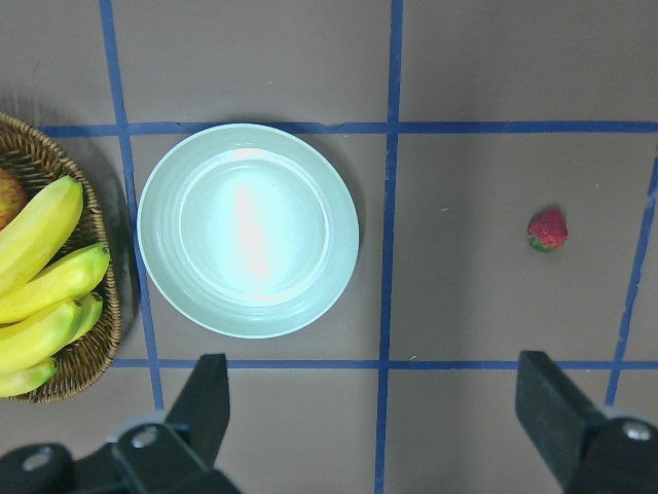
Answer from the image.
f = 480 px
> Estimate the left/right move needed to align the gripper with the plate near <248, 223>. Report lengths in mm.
99 millimeters to the left
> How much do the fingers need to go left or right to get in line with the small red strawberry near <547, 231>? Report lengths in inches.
6.5 inches to the right
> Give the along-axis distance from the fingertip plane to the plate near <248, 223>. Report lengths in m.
0.286 meters
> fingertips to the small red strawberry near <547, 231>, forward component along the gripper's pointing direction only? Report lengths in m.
0.270 meters
